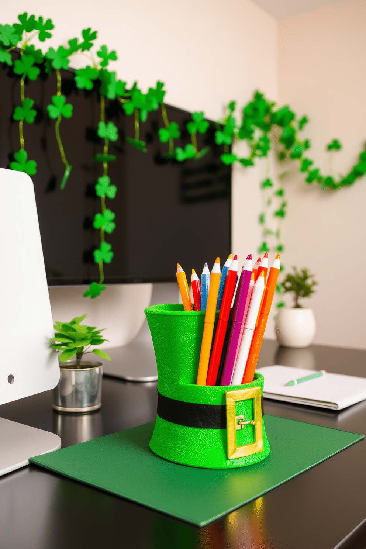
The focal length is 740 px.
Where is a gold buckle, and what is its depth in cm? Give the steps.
Position in the image: (241, 422)
Endpoints: (242, 456), (245, 389)
Size in pixels = sqrt((245 - 242)^2 + (456 - 389)^2) = 67 px
Actual size ≈ 5.5 cm
Depth = focal length * actual size / size in pixels = 740 * 5.5 / 67 = 60.7 cm
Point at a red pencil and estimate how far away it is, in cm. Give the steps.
Position in the image: (222, 323)
Endpoints: (210, 383), (235, 255)
Size in pixels = sqrt((235 - 210)^2 + (383 - 255)^2) = 130 px
Actual size ≈ 10.7 cm
Depth = focal length * actual size / size in pixels = 740 * 10.7 / 130 = 60.9 cm
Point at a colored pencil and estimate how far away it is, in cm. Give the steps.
Position in the image: (262, 321)
Endpoints: (247, 382), (279, 254)
Size in pixels = sqrt((279 - 247)^2 + (382 - 254)^2) = 132 px
Actual size ≈ 11.0 cm
Depth = focal length * actual size / size in pixels = 740 * 11.0 / 132 = 61.7 cm
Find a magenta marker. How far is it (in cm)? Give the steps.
Position in the image: (237, 321)
Endpoints: (226, 384), (251, 254)
Size in pixels = sqrt((251 - 226)^2 + (384 - 254)^2) = 132 px
Actual size ≈ 10.8 cm
Depth = focal length * actual size / size in pixels = 740 * 10.8 / 132 = 60.5 cm
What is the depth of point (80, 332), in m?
0.749
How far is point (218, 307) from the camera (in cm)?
61.8
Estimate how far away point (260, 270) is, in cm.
61.5
